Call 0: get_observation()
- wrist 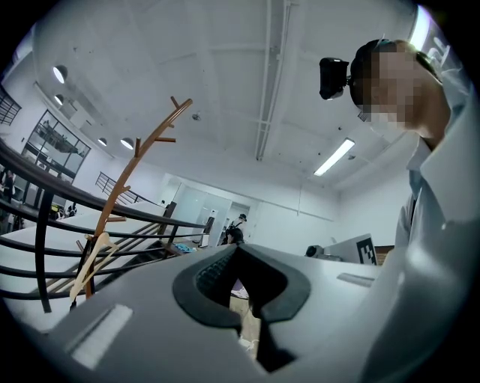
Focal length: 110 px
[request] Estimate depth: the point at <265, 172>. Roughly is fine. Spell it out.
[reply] three hundred thirty-seven centimetres
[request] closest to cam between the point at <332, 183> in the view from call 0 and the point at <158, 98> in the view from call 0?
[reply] the point at <158, 98> in the view from call 0
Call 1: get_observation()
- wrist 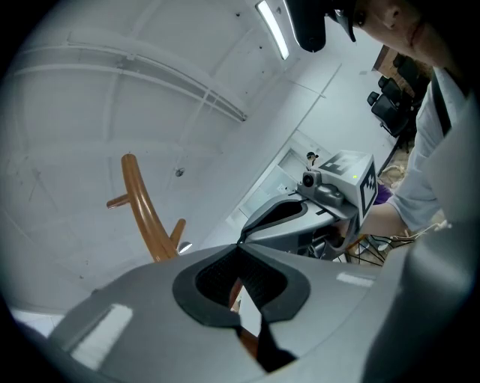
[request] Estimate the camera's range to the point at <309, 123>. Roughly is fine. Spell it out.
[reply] two hundred sixteen centimetres
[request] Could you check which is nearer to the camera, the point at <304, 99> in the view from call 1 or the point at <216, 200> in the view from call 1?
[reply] the point at <304, 99> in the view from call 1
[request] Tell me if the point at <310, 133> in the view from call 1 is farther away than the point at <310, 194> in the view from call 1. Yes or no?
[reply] yes
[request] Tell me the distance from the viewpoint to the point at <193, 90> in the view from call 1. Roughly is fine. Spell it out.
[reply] one hundred forty-four centimetres
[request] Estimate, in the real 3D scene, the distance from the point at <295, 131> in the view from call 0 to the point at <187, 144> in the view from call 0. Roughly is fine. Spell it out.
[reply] three hundred thirty-nine centimetres
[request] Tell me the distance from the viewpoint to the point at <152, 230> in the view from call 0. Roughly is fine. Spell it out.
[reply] two hundred fifty-three centimetres
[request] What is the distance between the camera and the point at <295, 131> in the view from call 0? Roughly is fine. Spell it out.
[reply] two hundred twenty-seven centimetres
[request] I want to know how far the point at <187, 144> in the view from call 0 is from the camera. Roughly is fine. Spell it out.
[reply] three hundred sixty-eight centimetres
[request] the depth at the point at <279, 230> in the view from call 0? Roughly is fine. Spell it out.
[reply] two hundred ninety-three centimetres
